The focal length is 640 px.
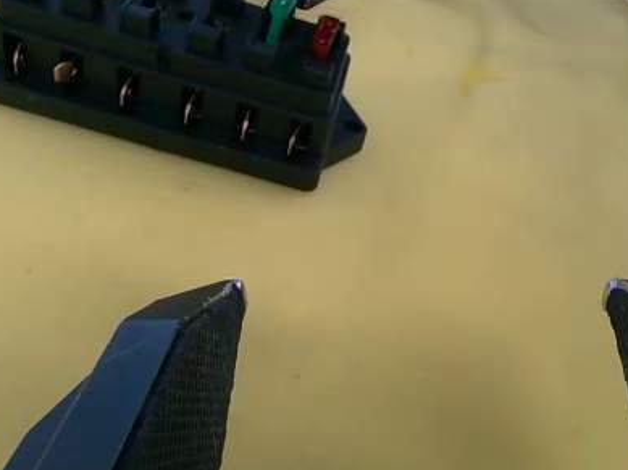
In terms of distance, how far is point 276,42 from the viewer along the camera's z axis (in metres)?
0.172

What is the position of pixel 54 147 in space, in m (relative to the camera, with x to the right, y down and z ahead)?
(-0.072, -0.024, 0.184)

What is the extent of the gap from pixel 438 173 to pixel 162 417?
151mm

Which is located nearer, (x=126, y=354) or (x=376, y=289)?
(x=126, y=354)

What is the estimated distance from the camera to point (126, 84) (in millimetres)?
177

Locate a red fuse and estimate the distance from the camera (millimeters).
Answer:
(326,37), 170 millimeters

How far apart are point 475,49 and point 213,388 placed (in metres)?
0.214

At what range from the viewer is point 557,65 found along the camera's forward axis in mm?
265

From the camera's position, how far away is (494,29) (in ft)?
0.893

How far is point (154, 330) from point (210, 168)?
4.66 inches

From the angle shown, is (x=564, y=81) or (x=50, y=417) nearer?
(x=50, y=417)

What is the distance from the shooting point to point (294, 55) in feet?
0.571

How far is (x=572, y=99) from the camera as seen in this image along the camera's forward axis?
24.8cm

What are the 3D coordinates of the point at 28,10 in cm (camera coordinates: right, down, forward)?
(-7.3, -5.7, 17.0)

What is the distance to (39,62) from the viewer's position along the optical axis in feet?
0.590

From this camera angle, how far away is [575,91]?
0.254 meters

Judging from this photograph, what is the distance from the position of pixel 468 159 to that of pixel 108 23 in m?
0.115
